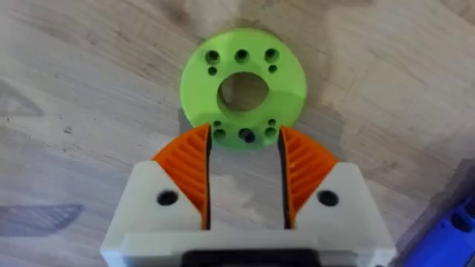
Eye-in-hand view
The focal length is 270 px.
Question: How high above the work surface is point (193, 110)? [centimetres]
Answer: Relative to the work surface, the height of point (193, 110) is 2 centimeters.

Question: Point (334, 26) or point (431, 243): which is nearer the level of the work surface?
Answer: Of point (334, 26) and point (431, 243), point (334, 26) is lower.

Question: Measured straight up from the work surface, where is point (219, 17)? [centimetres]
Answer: Relative to the work surface, the height of point (219, 17) is 0 centimeters.

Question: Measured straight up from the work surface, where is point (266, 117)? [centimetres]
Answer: Measured up from the work surface, point (266, 117) is at 2 centimeters.

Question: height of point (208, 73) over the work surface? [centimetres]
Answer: Measured up from the work surface, point (208, 73) is at 2 centimeters.

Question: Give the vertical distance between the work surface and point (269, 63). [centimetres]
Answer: Measured up from the work surface, point (269, 63) is at 2 centimeters.

